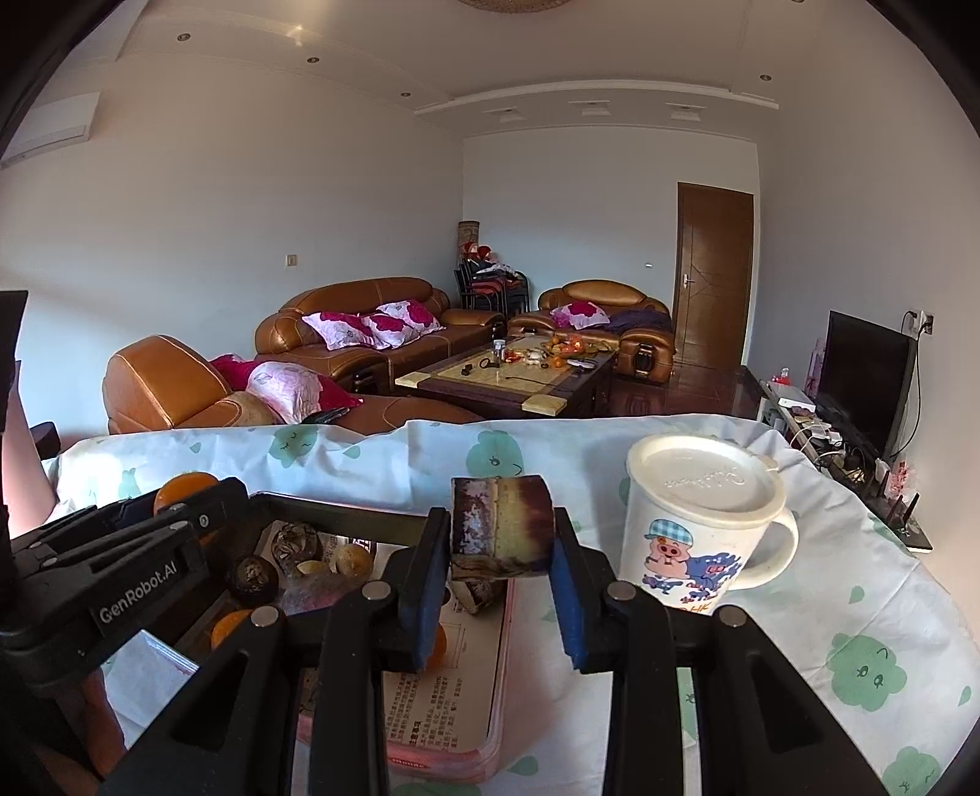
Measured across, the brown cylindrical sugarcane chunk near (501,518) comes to three centimetres.
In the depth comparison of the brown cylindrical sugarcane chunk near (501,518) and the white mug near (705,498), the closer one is the brown cylindrical sugarcane chunk.
